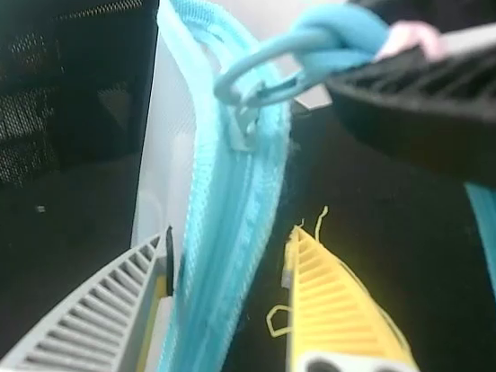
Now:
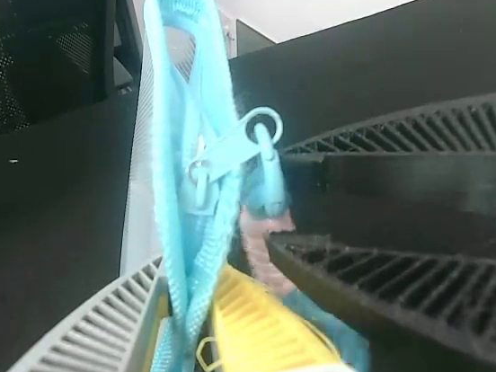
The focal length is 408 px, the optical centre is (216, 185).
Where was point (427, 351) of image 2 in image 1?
on the gripper
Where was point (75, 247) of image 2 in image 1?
hidden
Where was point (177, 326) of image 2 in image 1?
moved
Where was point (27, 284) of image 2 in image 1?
hidden
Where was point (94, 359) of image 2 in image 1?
on the gripper
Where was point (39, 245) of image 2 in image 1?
hidden
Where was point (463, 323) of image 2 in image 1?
on the gripper
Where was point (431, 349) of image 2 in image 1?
on the gripper
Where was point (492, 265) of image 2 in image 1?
on the gripper
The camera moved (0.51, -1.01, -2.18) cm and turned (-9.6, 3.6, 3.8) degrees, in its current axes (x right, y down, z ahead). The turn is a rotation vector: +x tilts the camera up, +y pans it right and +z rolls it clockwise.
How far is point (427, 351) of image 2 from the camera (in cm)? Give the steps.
Same point in image 1: it moves with the camera, so can't triangulate
Estimated depth ≈ 8.4 cm
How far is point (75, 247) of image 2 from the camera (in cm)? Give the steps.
Same point in image 1: hidden, so can't triangulate
Estimated depth ≈ 35.6 cm
